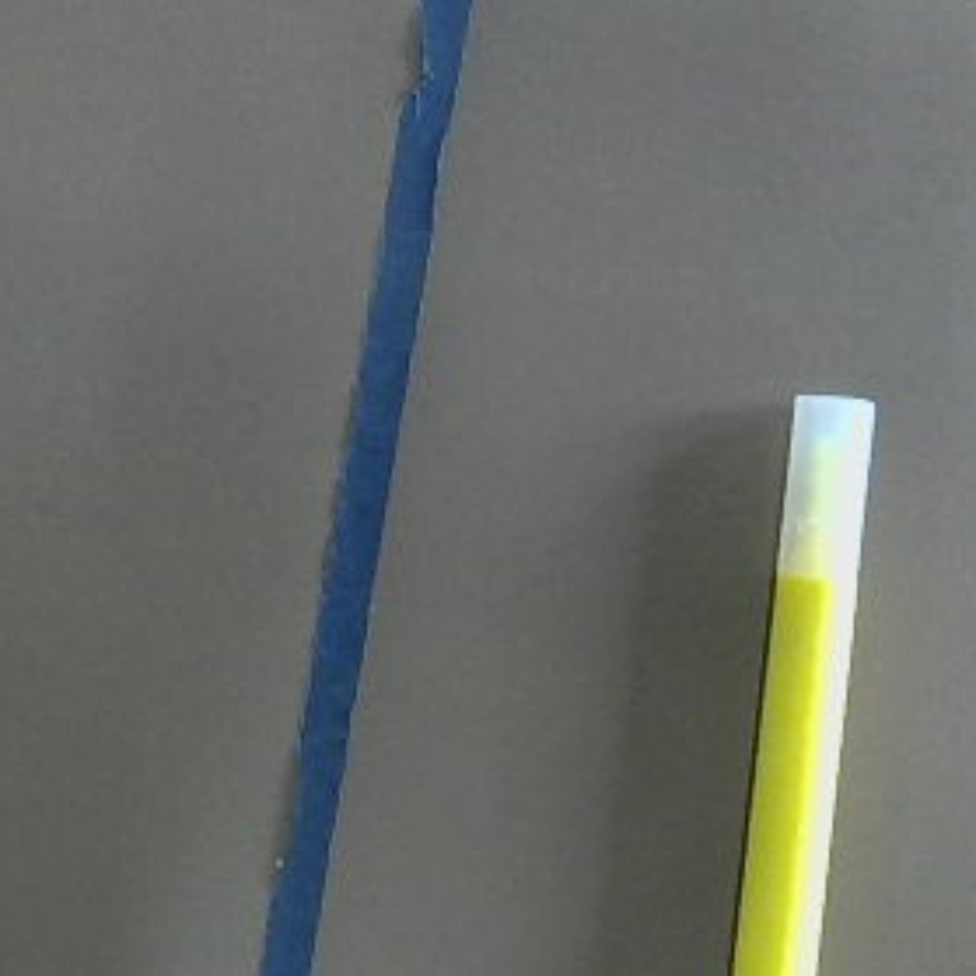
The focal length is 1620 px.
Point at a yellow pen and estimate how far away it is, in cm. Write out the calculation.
Location: (799, 743)
Endpoints: (757, 734), (840, 743)
Apparent span = √((840 - 757)² + (743 - 734)²) = 83 px
True span ≈ 1.6 cm
Depth = focal length · true span / apparent span = 1620 · 1.6 / 83 = 31.2 cm
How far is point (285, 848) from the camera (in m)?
0.323
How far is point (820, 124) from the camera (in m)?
0.327
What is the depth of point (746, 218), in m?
0.327
